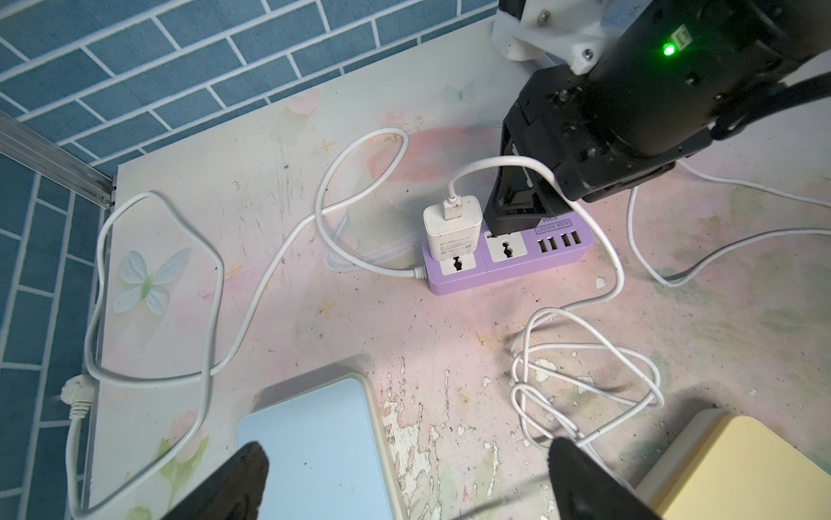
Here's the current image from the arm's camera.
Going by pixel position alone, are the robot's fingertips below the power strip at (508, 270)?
yes
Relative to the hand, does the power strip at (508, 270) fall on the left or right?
right
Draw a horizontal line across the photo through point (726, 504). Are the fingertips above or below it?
above
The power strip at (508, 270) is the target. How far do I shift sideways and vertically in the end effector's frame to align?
9.7 cm right, 3.0 cm down
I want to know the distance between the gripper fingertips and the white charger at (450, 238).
16.3 cm
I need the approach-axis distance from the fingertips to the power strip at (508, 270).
18.6 cm
